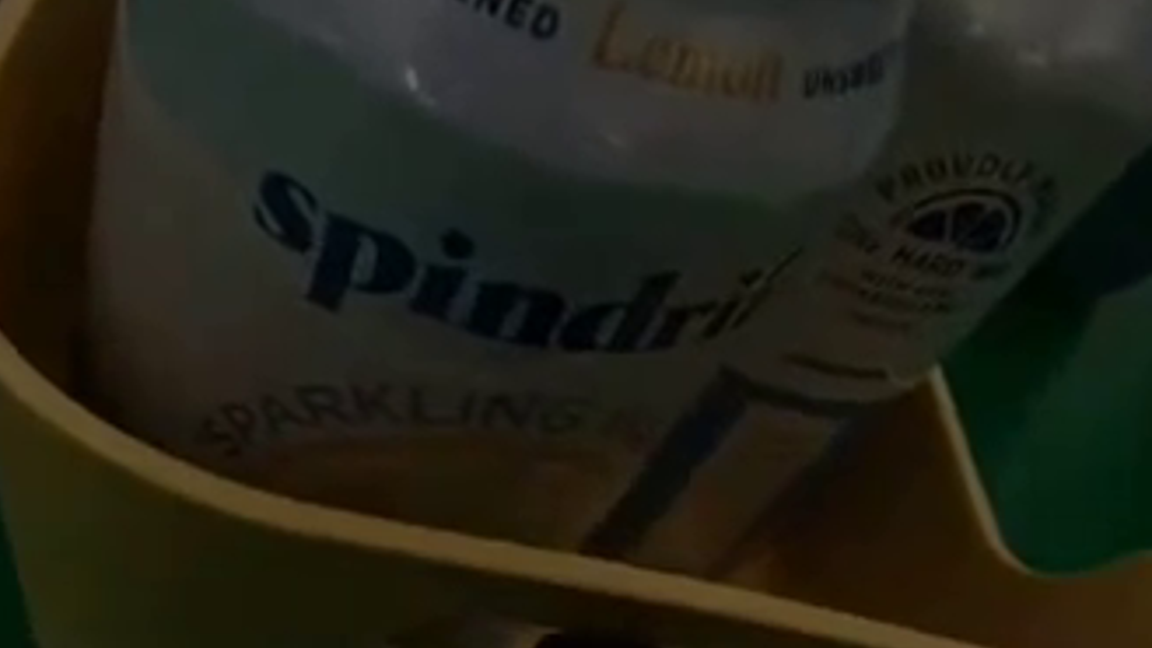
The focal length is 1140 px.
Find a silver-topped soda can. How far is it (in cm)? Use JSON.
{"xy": [509, 71], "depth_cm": 8.4}
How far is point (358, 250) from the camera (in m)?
0.094
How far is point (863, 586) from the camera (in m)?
0.172
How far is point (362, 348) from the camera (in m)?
0.101
